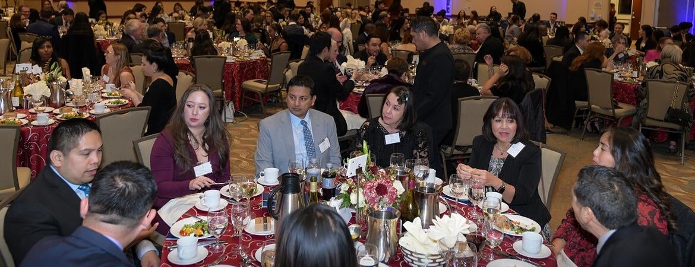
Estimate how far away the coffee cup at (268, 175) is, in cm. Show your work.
Edges: (260, 173), (278, 173)
Real size: about 9.8 cm
Size in the image = 278 - 260 = 18 px
Focal length: about 610 px
Depth = focal length * real size / size in the image = 610 * 9.8 / 18 = 332.1 cm
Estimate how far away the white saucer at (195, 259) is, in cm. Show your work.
Edges: (166, 258), (208, 254)
Real size: about 16.1 cm
Size in the image = sqrt((208 - 166)^2 + (258 - 254)^2) = 42 px
Depth = focal length * real size / size in the image = 610 * 16.1 / 42 = 233.8 cm
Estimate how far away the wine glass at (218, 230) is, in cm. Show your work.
Edges: (216, 211), (221, 253)
Real size: about 16.8 cm
Size in the image = sqrt((221 - 216)^2 + (253 - 211)^2) = 42 px
Depth = focal length * real size / size in the image = 610 * 16.8 / 42 = 244.0 cm
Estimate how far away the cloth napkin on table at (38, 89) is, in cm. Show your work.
Edges: (24, 94), (49, 87)
Real size: about 21.3 cm
Size in the image = sqrt((49 - 24)^2 + (94 - 87)^2) = 26 px
Depth = focal length * real size / size in the image = 610 * 21.3 / 26 = 499.7 cm
